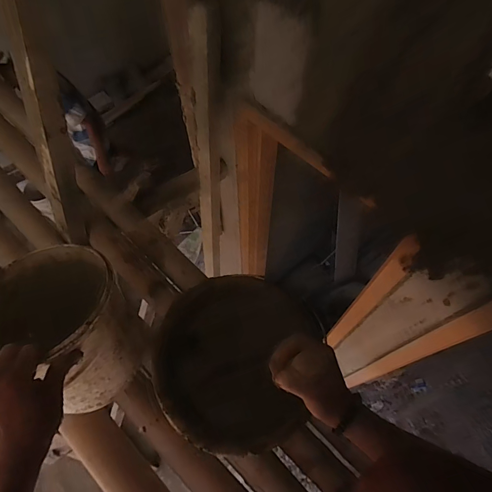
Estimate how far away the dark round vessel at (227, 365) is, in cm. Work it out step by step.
Opposite edges: (238, 274), (238, 455)
Real size ≈ 27.7 cm
Size in pixels = 455 - 274 = 181 px
Focal length ≈ 350 px
Depth = focal length × real size / size in pixels = 350 × 27.7 / 181 = 53.6 cm
